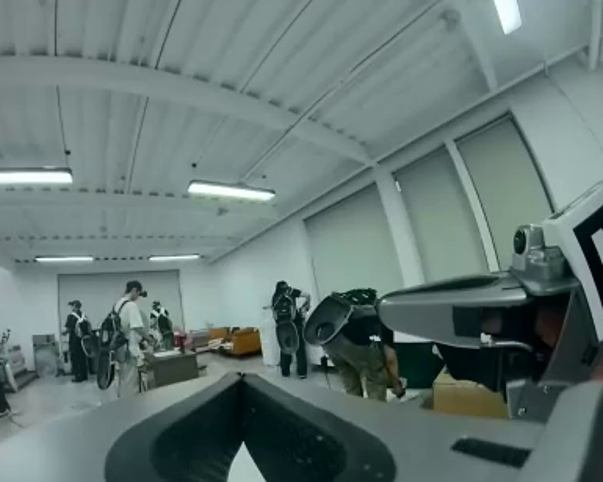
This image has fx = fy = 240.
the surface at (x=85, y=155) depth beyond the surface at (x=38, y=122): 0.63 m
depth of the surface at (x=254, y=107): 2.00 m
sensor-to-surface at (x=251, y=136) distance: 2.54 m
the surface at (x=415, y=121) depth value: 2.90 m
the surface at (x=226, y=163) distance from lens: 2.88 m
the surface at (x=138, y=188) distance to camera: 2.73 m
3D distance between the surface at (x=415, y=121) and the surface at (x=85, y=155): 3.91 m
